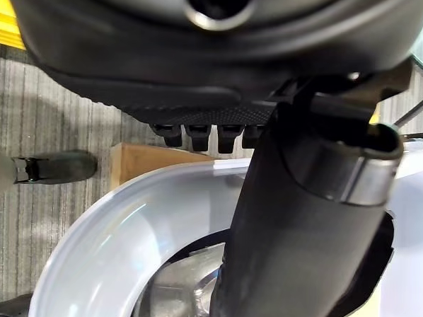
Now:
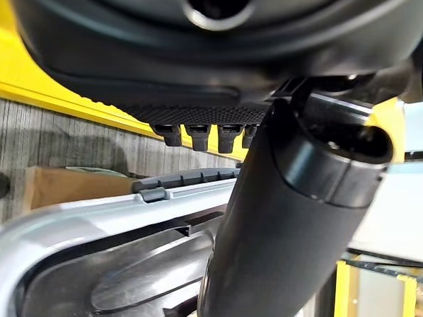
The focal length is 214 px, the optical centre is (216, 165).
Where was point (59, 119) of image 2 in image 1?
hidden
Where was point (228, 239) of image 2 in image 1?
on the gripper
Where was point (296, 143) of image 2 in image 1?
on the gripper
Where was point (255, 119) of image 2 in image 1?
on the gripper
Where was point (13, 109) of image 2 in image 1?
hidden
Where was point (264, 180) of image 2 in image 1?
on the gripper
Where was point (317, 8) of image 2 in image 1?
on the gripper
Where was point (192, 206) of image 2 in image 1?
hidden
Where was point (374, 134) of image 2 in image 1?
on the gripper
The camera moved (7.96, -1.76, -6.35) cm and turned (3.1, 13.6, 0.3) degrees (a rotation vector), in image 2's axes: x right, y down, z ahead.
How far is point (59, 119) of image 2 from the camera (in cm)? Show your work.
Match in image 1: hidden, so can't triangulate
Estimated depth: about 49.9 cm
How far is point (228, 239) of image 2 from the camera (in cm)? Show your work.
Match in image 1: it moves with the camera, so can't triangulate
Estimated depth: about 9.1 cm
